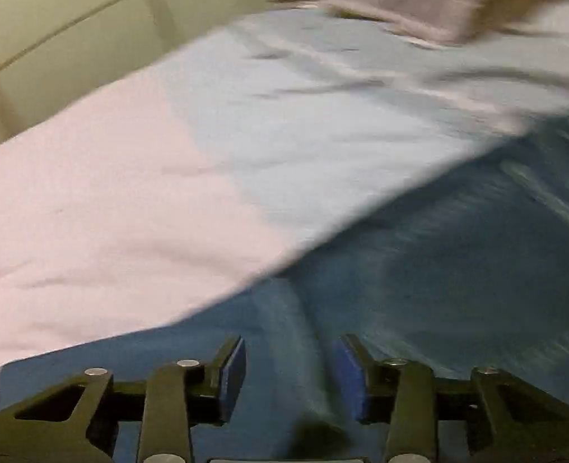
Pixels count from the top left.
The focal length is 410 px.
I'd like the distance from the camera to pixel x=104, y=414. Roughly 2.9 inches
I'd like the distance from the camera to pixel x=540, y=408. Roughly 2.6 inches
I'd like the distance from the camera to pixel x=498, y=450. Roughly 2.1 inches
